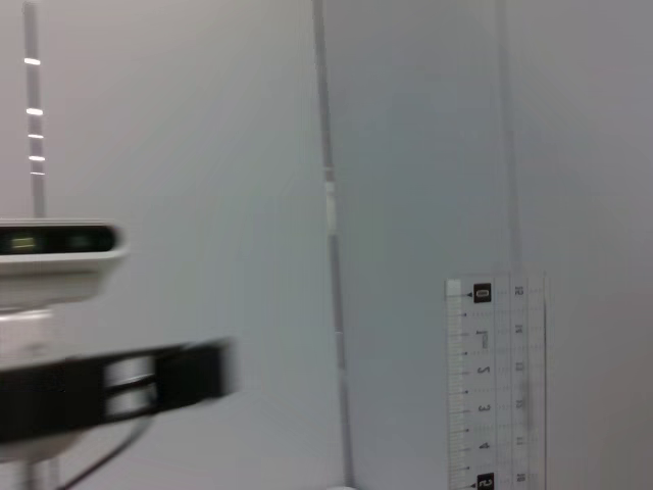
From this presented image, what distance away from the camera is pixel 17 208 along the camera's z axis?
2.547 feet

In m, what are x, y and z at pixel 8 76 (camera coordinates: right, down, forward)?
(-0.404, -0.213, 0.777)

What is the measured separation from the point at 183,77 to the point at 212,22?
0.304 feet

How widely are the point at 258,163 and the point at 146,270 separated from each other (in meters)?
0.22

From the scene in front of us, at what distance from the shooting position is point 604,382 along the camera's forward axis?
1.649 feet

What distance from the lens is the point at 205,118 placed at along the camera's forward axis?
2.876 feet

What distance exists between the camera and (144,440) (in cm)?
83.3

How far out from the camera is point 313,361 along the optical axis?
3.050ft

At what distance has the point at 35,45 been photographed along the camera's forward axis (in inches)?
31.22

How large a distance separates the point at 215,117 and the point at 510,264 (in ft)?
1.60

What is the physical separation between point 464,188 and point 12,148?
55.5 cm

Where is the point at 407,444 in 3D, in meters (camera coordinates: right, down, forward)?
(0.093, 0.248, 0.779)

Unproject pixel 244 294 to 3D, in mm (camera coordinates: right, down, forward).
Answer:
(-128, 69, 891)

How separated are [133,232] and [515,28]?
0.54 meters

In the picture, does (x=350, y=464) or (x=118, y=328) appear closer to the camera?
(x=118, y=328)

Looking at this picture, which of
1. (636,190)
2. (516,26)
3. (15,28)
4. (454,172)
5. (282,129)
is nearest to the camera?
(636,190)

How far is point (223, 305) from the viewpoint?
0.88 m

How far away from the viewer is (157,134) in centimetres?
85.0

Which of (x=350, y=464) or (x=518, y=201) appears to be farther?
(x=350, y=464)

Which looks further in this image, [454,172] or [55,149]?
[55,149]

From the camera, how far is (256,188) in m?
0.90

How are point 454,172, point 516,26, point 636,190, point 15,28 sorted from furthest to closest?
point 15,28 > point 454,172 > point 516,26 > point 636,190

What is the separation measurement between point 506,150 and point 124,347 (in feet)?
1.80
